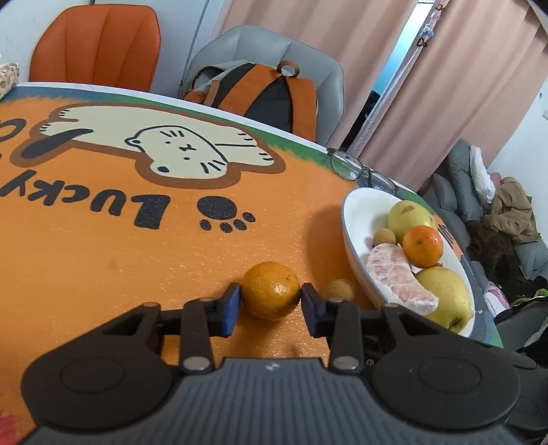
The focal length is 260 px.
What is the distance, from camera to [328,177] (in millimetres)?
357

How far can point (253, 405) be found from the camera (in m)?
0.046

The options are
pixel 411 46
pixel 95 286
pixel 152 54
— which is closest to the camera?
pixel 95 286

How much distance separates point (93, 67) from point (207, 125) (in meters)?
0.718

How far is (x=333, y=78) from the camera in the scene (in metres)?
0.647

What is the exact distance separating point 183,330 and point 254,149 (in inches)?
11.39

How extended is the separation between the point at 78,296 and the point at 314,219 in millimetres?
230

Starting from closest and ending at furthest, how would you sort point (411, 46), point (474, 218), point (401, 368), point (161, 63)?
point (401, 368) < point (161, 63) < point (411, 46) < point (474, 218)

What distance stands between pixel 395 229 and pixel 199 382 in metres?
0.267

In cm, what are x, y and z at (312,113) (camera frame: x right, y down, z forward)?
(10.6, -30.0, 60.9)

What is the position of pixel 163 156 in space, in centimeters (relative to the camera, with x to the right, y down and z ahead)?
(-11.5, -7.6, 24.6)

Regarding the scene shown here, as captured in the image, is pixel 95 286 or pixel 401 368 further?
pixel 95 286

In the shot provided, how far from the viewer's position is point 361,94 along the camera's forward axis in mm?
1324

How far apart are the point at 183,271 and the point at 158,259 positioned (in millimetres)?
20

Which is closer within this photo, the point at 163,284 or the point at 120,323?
the point at 120,323

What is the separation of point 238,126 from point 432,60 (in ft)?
5.068

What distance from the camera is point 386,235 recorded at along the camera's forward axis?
9.99 inches

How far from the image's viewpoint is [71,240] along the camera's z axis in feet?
0.468

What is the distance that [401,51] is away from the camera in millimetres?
1145

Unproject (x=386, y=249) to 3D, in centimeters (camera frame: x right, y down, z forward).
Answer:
(11.2, 2.1, 23.0)

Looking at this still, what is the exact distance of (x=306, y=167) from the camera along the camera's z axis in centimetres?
34.9

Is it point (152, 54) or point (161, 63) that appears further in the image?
point (161, 63)

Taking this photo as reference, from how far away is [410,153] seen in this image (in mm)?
1596
